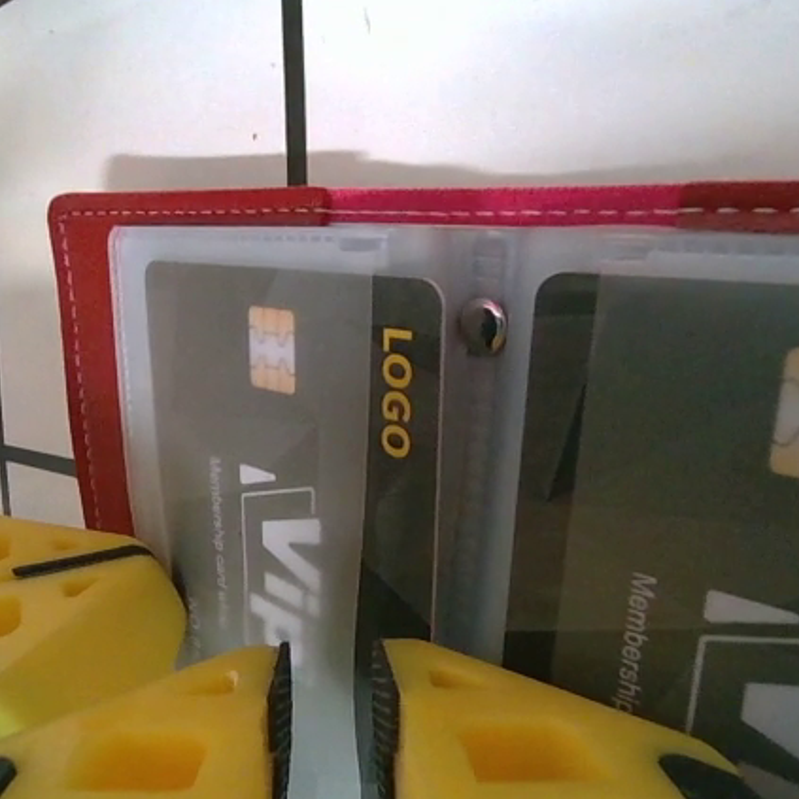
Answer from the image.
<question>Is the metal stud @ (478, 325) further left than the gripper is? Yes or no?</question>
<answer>No</answer>
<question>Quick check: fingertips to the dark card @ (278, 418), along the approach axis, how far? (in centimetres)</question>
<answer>2.2 cm</answer>
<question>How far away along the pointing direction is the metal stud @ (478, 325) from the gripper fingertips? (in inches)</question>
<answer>0.3 in</answer>
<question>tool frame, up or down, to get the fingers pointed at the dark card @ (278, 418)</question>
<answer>Up</answer>
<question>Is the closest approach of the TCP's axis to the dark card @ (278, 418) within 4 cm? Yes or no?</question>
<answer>Yes</answer>
